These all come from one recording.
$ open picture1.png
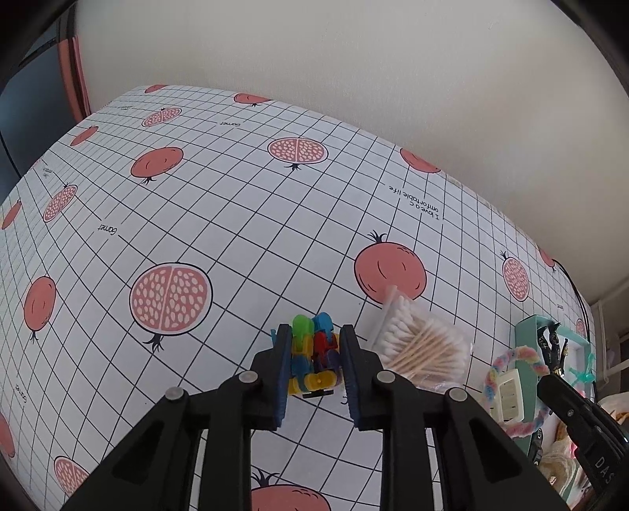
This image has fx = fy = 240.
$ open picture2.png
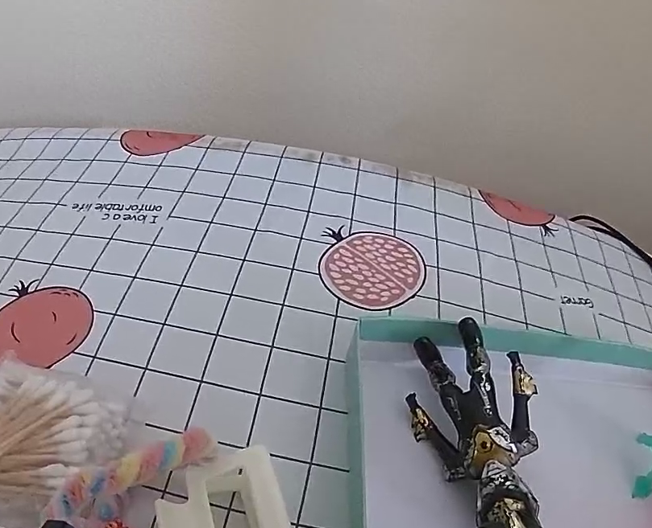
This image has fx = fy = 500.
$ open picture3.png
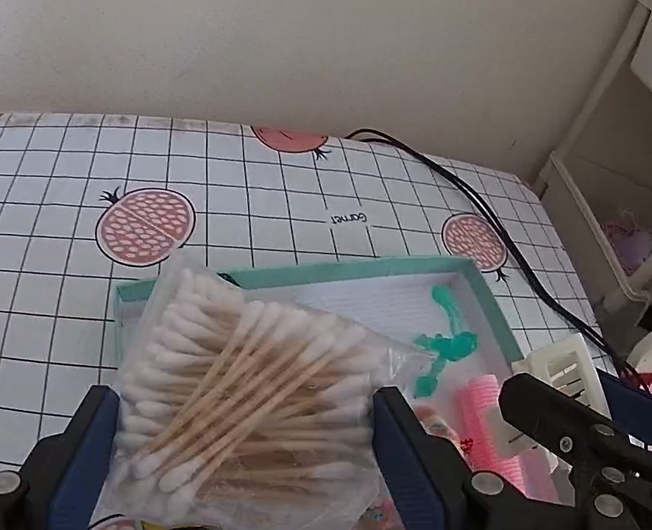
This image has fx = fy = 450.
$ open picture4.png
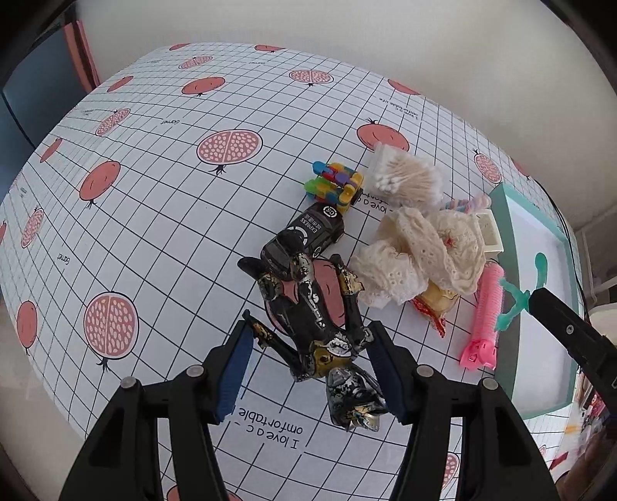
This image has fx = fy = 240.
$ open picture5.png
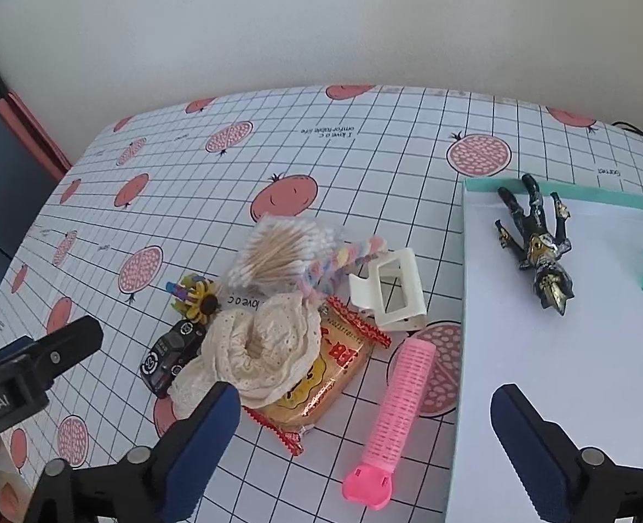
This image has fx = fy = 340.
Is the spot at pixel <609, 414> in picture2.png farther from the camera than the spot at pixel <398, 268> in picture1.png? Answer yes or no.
yes
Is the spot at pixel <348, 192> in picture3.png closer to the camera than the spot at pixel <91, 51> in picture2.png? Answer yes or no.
yes
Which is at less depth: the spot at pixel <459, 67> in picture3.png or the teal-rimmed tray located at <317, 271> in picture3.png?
the teal-rimmed tray located at <317, 271> in picture3.png
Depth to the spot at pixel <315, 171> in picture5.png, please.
about 34.5 cm
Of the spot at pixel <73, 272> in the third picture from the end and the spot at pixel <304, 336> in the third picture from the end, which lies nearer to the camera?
the spot at pixel <304, 336> in the third picture from the end
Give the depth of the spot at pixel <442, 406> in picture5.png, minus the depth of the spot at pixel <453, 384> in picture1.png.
5.8 cm
